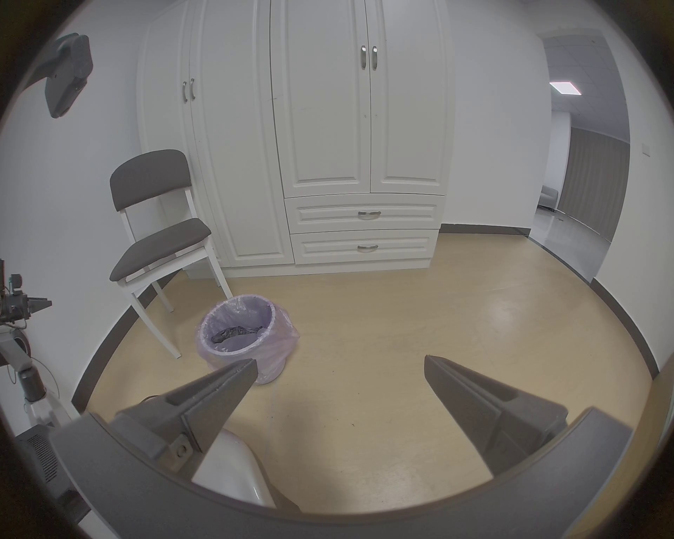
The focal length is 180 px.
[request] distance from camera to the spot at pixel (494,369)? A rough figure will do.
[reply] around 49 centimetres
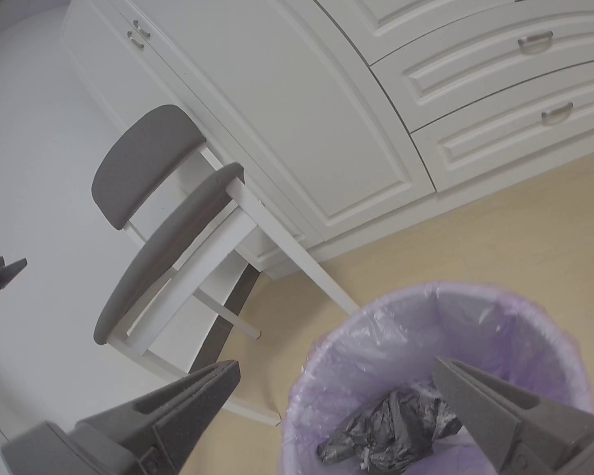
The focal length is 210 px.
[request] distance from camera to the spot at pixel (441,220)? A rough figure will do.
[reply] around 52 centimetres
